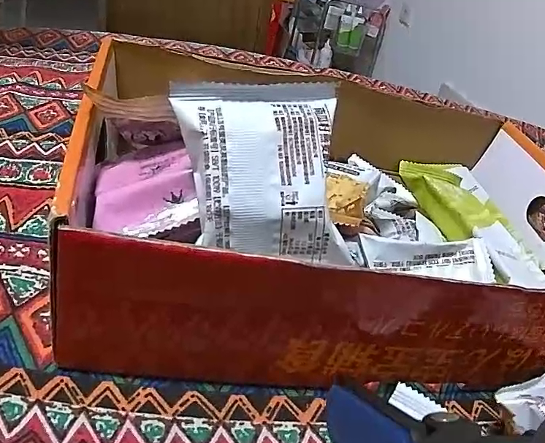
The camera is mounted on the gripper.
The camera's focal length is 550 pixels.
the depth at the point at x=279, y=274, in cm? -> 18.0 cm
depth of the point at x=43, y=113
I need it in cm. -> 37.6 cm
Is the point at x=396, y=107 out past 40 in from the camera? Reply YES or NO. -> NO
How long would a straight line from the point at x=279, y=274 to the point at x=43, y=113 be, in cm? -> 27.8 cm
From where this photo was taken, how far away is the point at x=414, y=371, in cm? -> 22.9 cm
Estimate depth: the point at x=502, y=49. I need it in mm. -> 1334 mm
